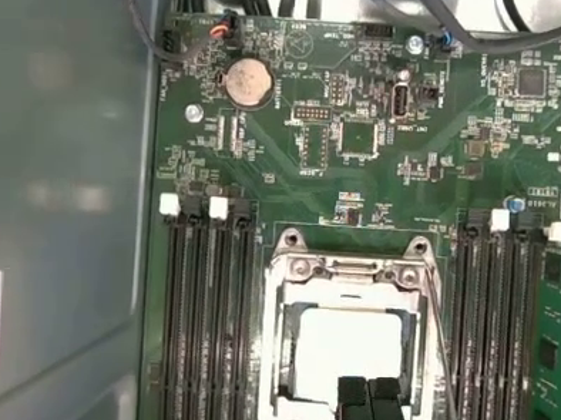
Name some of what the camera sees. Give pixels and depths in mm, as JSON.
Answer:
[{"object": "cpu cover", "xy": [350, 272], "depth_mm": 239}]

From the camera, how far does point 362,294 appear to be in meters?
0.237

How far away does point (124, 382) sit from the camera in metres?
0.250

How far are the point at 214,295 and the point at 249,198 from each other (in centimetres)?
4.4

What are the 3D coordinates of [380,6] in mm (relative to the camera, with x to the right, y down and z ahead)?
(46, -93, 250)

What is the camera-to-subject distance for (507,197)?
23.6 centimetres

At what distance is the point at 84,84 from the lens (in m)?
0.190

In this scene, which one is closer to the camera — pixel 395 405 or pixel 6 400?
pixel 395 405

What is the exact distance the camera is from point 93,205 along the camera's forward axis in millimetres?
205

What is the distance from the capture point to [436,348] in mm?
240

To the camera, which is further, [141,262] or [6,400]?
[141,262]

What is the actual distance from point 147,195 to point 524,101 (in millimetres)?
168

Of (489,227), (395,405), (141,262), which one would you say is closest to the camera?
(395,405)

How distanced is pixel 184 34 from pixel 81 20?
71 millimetres

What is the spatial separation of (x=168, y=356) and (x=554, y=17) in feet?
0.753

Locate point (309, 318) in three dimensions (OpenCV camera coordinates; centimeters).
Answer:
(1.3, 4.5, 23.9)

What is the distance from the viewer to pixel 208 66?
0.249 meters

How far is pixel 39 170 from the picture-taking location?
167 millimetres
